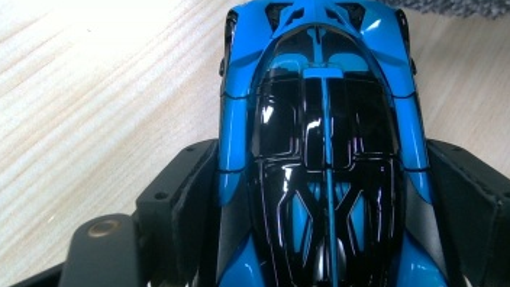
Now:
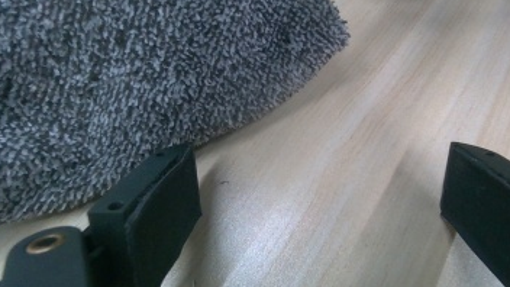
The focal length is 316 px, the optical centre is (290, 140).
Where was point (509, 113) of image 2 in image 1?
out of view
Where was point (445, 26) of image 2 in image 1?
out of view
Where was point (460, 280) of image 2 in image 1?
out of view
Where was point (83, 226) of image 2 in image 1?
on the gripper
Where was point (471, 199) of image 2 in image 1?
on the gripper
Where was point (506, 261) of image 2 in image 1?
on the gripper
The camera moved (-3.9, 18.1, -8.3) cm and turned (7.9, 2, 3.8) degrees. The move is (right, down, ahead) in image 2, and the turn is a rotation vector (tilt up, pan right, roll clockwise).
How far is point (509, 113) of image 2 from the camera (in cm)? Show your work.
Same point in image 1: out of view, so can't triangulate
Depth ≈ 12.4 cm
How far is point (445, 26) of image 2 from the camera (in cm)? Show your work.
Same point in image 1: out of view, so can't triangulate
Depth ≈ 14.7 cm
